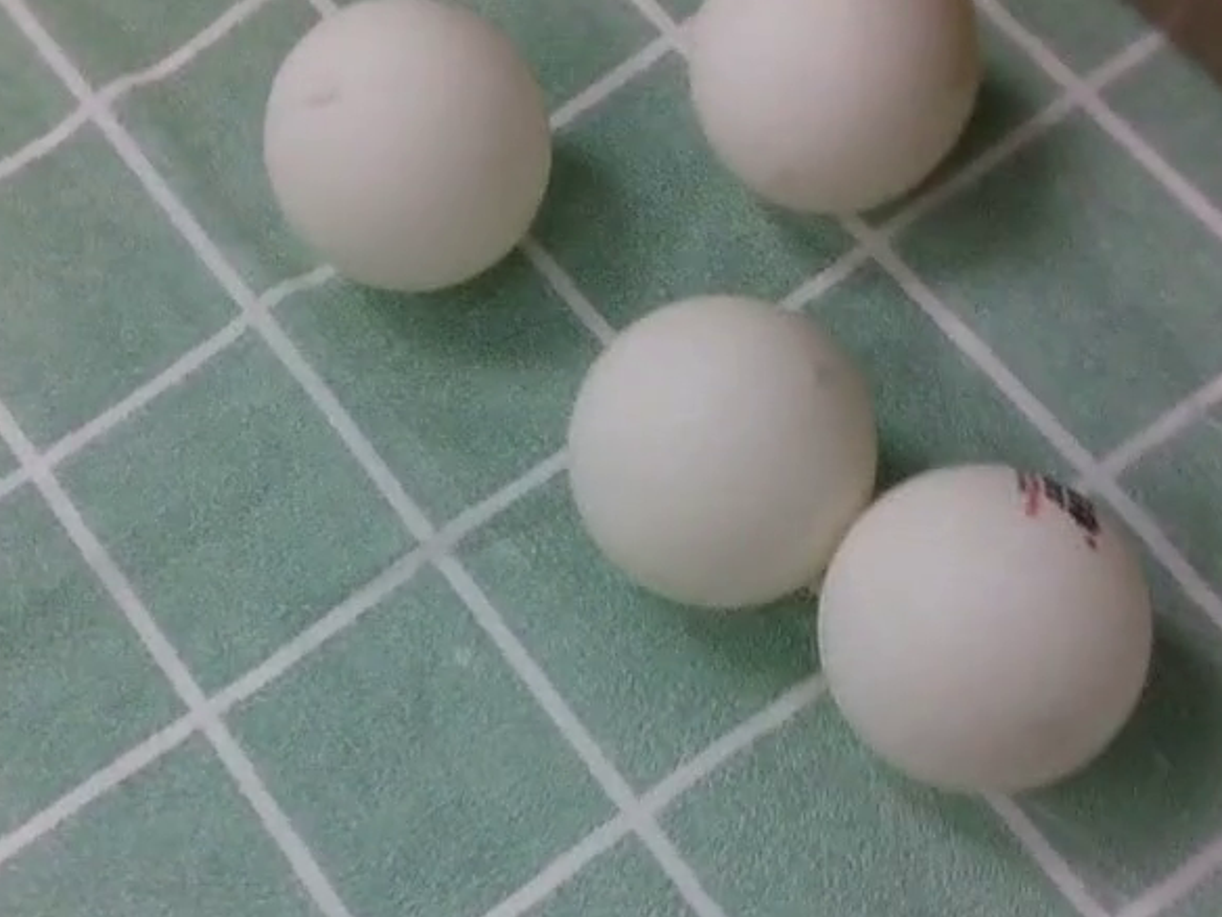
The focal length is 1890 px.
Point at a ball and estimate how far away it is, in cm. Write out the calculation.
Location: (720, 421)
Edges: (721, 296), (721, 608)
Apparent size = 608 - 296 = 312 px
Real size ≈ 4.0 cm
Depth = focal length * real size / apparent size = 1890 * 4.0 / 312 = 24.2 cm
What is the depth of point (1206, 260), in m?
0.27
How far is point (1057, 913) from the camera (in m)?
0.24
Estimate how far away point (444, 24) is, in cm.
25.4
